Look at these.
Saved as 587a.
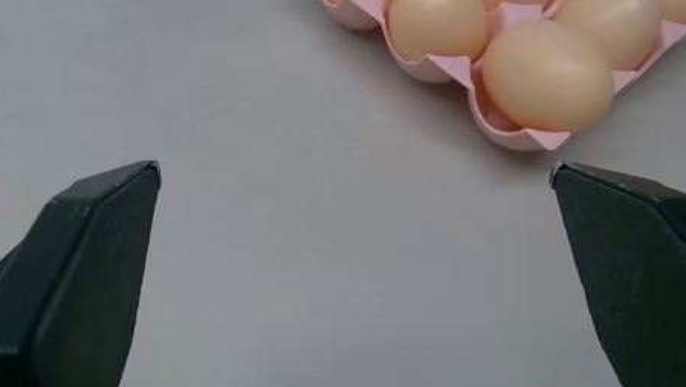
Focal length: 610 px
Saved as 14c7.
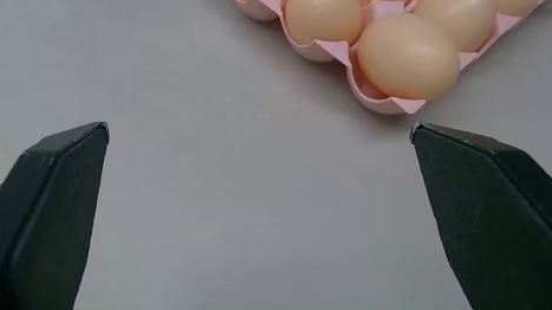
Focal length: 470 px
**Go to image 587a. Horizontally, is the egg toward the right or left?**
right

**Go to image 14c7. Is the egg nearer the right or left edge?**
right

